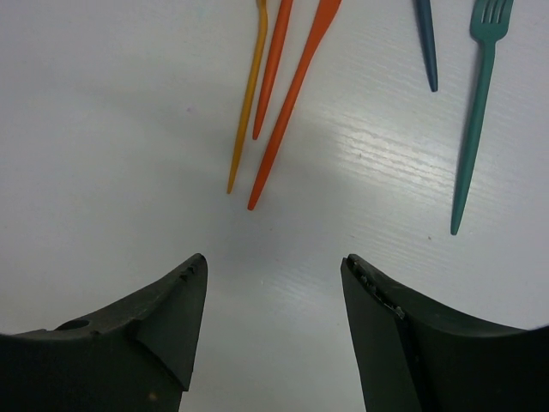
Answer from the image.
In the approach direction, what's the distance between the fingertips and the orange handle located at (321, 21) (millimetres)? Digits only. 164
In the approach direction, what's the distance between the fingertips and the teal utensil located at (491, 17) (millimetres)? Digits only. 153
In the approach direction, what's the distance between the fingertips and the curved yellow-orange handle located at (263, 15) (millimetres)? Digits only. 170
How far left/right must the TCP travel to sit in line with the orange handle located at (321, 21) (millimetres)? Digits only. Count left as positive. -32
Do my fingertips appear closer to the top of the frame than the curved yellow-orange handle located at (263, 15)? no
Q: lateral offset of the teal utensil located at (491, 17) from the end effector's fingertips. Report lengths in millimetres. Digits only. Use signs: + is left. -141
